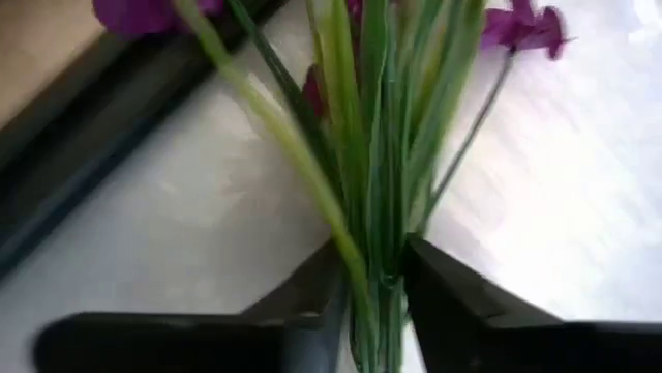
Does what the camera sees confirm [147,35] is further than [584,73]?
No

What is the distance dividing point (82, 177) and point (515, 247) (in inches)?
6.57

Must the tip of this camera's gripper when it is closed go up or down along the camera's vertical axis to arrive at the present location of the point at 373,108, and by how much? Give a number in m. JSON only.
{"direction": "up", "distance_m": 0.045}

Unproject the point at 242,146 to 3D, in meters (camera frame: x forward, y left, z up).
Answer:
(0.125, 0.034, 0.016)

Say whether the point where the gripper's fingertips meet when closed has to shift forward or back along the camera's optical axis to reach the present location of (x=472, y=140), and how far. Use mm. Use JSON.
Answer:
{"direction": "forward", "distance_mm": 29}

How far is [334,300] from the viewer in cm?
7.3

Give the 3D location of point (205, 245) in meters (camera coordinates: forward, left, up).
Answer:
(0.123, 0.047, -0.020)

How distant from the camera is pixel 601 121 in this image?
0.151m

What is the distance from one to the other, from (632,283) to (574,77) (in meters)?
0.100

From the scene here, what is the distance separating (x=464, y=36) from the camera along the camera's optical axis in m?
0.122

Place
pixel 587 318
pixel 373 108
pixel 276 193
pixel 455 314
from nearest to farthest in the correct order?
1. pixel 455 314
2. pixel 373 108
3. pixel 276 193
4. pixel 587 318

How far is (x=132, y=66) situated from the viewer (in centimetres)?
10.9

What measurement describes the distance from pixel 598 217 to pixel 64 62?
8.63 inches

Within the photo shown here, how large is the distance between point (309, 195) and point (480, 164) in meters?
0.074

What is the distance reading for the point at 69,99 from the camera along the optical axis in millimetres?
105

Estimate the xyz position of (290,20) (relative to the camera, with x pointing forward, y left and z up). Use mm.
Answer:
(123, 16, 63)

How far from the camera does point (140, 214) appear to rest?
12.0cm

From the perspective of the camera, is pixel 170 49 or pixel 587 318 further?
pixel 587 318

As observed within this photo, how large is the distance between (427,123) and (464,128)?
3.1cm

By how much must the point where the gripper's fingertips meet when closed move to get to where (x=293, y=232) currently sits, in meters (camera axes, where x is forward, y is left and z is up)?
(0.017, 0.026, 0.003)

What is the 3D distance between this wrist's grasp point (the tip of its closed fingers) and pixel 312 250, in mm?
26

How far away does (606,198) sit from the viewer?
0.152 meters

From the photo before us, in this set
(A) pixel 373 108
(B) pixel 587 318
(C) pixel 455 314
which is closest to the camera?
(C) pixel 455 314

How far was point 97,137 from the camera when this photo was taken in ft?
0.349

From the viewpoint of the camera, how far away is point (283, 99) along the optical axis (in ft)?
0.402

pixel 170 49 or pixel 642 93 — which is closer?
pixel 170 49

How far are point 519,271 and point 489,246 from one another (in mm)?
19
